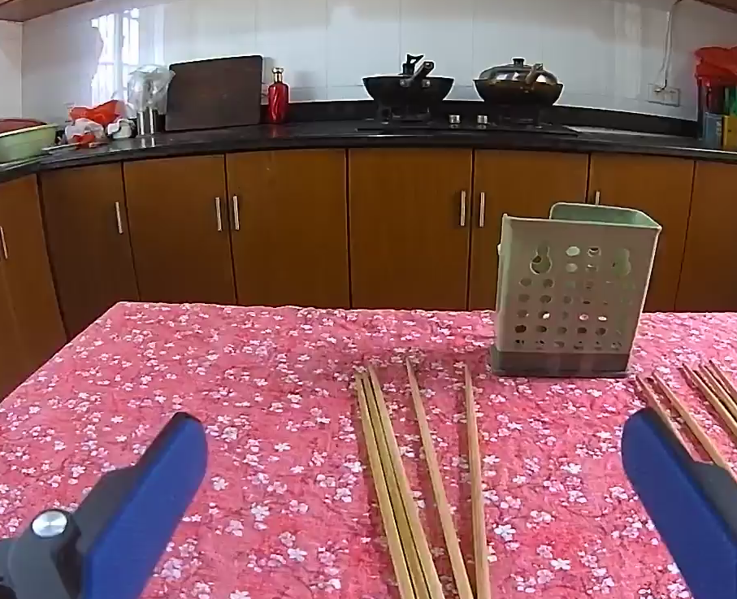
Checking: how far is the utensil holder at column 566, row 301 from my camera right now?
Somewhere near 0.40 m.
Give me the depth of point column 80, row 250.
I'd estimate 1.62 m.
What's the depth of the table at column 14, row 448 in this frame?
Its depth is about 0.32 m.
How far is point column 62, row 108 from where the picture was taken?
About 1.98 m.
